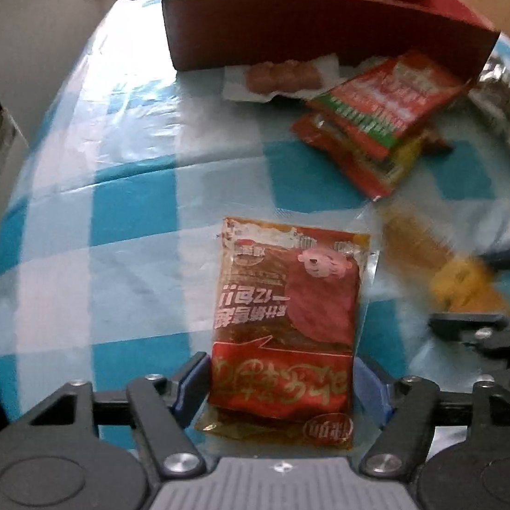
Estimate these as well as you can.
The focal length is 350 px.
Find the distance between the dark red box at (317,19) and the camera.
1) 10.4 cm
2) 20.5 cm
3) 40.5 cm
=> 2
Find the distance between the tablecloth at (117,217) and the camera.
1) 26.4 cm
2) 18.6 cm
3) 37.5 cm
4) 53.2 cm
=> 2
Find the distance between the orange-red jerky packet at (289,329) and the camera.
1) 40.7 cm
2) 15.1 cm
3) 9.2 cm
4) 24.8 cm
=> 2
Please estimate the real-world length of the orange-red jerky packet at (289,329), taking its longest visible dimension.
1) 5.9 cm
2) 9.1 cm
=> 2
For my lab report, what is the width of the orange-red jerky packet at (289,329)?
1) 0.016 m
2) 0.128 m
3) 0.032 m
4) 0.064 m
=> 4
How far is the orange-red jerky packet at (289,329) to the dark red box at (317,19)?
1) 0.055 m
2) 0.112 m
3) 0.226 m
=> 3
